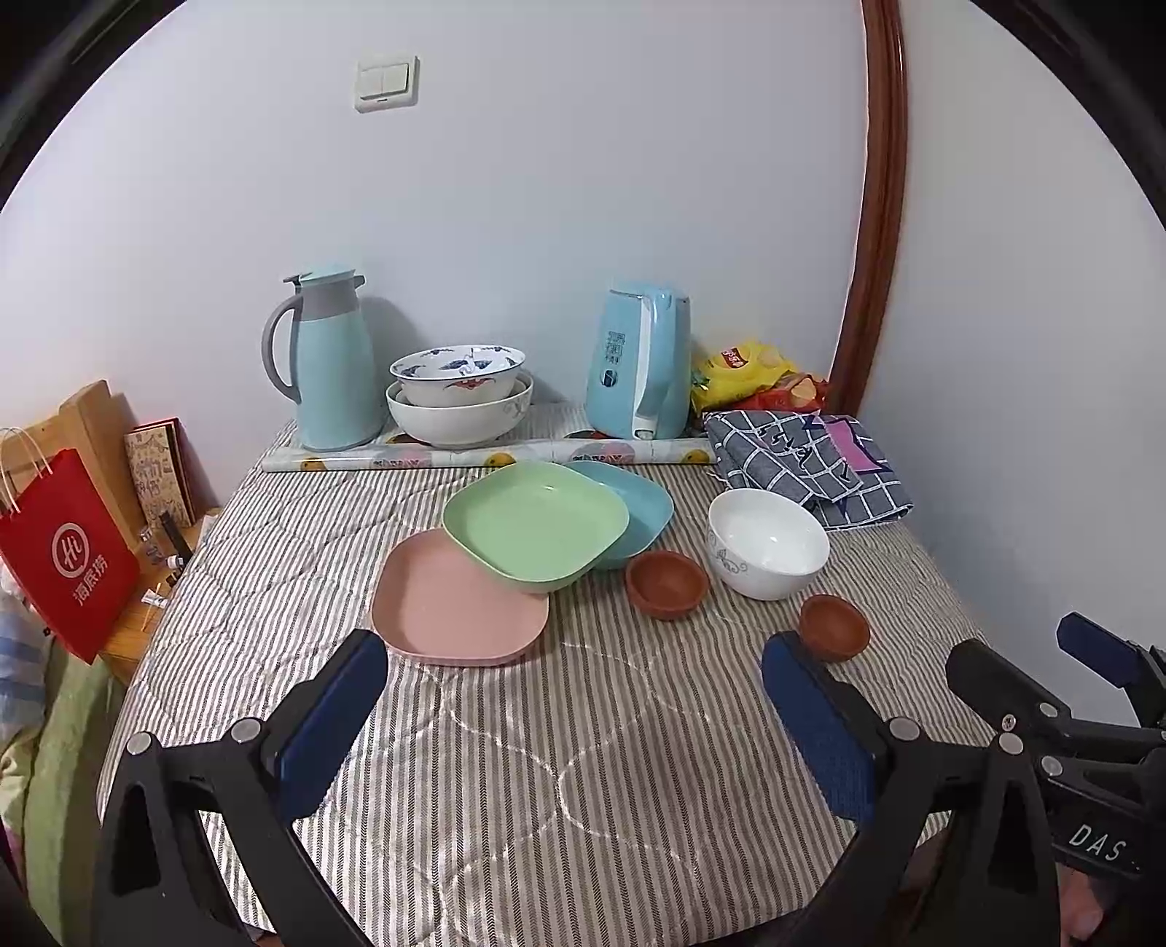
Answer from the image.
What's the minimum gripper opening that fits around the electric kettle @ x=638, y=379?
5 inches
Of the small brown bowl @ x=665, y=583 and the electric kettle @ x=638, y=379, which is a longer way from the camera?
the electric kettle
